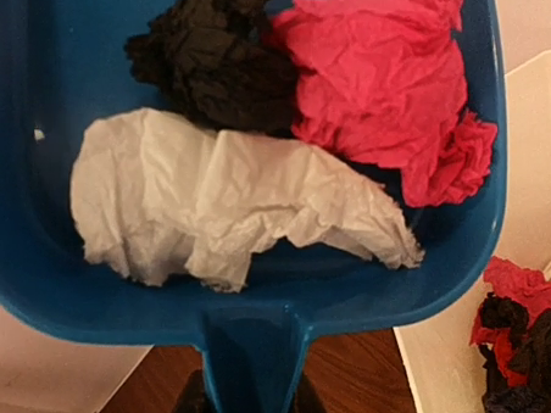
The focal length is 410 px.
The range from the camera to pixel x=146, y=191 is 7.5 cm.
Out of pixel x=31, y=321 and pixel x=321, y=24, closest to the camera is pixel x=31, y=321.
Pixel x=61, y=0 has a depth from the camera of 7.9 cm.
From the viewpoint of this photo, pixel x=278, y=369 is 7.6 cm away.
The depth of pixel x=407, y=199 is 9.5 cm.
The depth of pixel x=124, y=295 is 7.9 cm.
